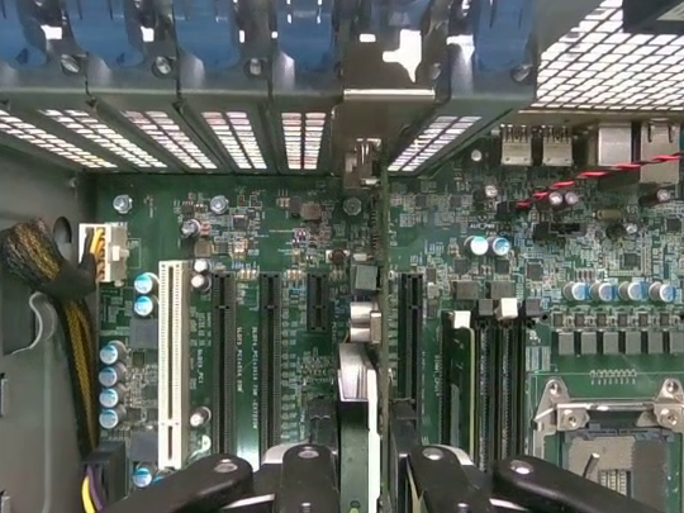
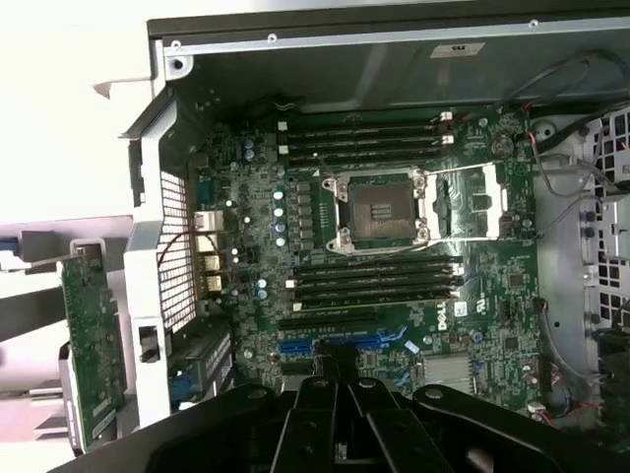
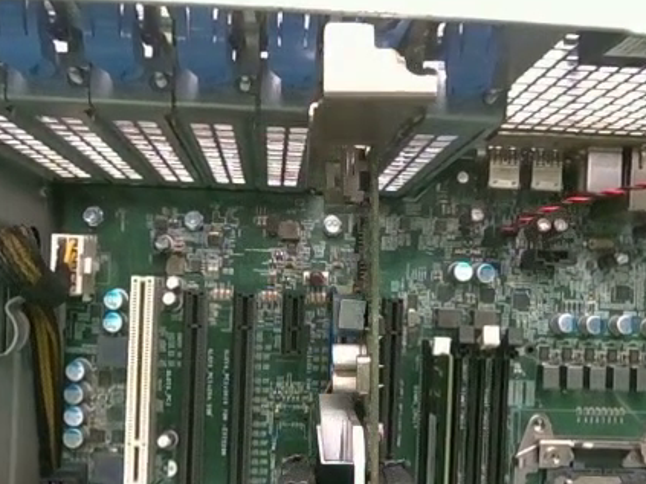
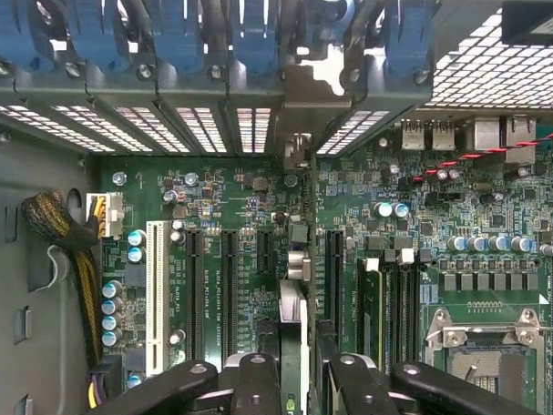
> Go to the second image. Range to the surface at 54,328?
Around 14.2 inches.
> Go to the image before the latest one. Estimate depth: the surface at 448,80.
Around 5.7 inches.
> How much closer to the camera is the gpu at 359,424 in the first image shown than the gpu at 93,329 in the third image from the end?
6.9 inches.
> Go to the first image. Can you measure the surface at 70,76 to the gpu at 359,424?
Around 4.3 inches.
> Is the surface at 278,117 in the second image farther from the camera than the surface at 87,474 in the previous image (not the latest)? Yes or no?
Yes.
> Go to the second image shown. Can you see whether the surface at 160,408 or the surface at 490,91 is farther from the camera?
The surface at 490,91.
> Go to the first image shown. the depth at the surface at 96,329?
Around 8.2 inches.
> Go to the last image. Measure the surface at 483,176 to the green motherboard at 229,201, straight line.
Around 6.1 inches.
